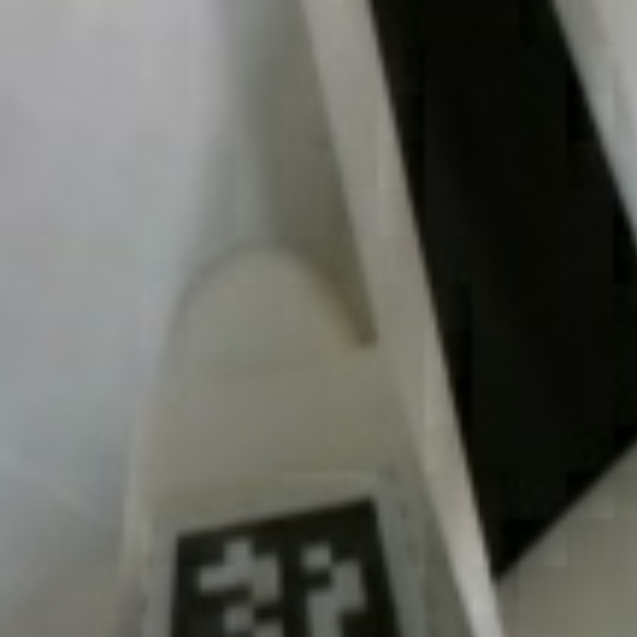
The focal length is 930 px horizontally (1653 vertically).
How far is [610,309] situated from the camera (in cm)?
14.2

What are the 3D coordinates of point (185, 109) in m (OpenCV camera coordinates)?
(-0.018, -0.016, 0.129)

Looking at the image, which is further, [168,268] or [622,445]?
[622,445]

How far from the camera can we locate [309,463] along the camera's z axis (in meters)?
0.10

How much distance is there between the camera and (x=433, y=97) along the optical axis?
13.5cm

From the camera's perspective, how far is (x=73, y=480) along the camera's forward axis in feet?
0.42

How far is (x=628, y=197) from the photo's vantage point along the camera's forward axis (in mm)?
117

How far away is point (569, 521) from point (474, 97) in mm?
40

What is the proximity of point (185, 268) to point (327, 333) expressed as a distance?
0.02 meters

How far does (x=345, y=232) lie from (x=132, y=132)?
0.107 ft

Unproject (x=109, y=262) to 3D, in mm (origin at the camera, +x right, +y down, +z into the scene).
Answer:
(-28, -4, 125)

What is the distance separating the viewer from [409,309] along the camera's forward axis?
0.12 metres

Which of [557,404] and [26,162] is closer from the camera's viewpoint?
[26,162]

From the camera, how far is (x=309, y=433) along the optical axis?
102mm

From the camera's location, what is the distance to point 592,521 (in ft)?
0.47

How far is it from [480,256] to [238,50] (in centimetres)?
3.9

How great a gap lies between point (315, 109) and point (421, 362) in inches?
1.19

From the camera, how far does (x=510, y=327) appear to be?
14.2 cm

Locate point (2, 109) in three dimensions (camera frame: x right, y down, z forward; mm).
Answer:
(-43, -16, 126)
